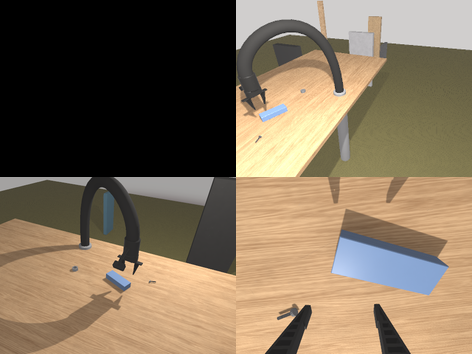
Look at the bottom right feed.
Compared with the block located at (387, 264), is the bolt located at (292, 312) closer to the camera? Return a boolean. -> False
What's the depth of pixel (385, 257) in this frame? Answer in cm. Number only. -> 16.4
Nearer to camera: pixel (324, 178), or pixel (247, 289)? -> pixel (324, 178)
Pixel (411, 205) is how far from the camera? Answer in cm. Number only. -> 16.7
How far into the scene is pixel (392, 240), counting from the camera? Answer in cm. Number only. -> 18.8
Pixel (357, 208) or pixel (301, 295), farther from camera? -> pixel (301, 295)
